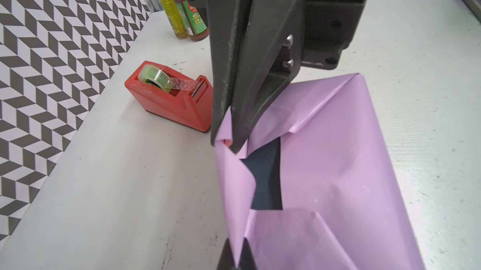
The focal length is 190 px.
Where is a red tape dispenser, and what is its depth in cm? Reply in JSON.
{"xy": [174, 96], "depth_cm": 29.1}
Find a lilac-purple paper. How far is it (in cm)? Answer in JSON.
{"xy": [343, 209], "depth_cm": 9.0}
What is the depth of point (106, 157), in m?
0.346
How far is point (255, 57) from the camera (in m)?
0.095
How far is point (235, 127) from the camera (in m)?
0.100
